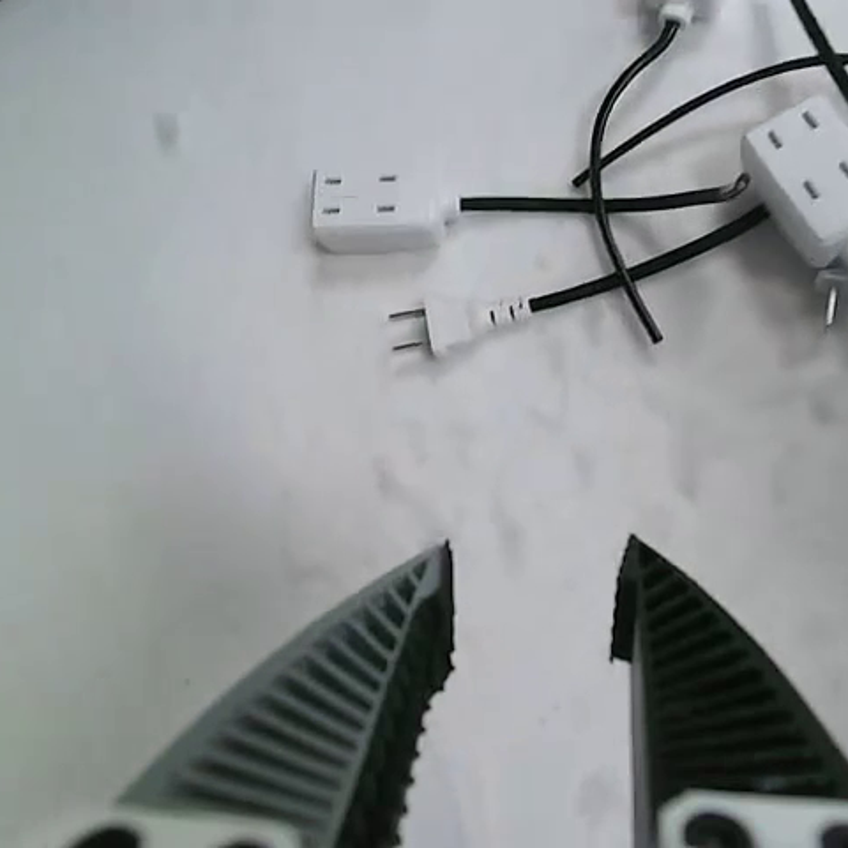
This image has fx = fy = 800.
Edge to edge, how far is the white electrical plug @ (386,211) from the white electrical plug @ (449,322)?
2.0 cm.

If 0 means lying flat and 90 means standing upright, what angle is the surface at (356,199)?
7°.

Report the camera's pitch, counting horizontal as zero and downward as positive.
66°.

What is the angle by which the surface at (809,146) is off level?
9°.

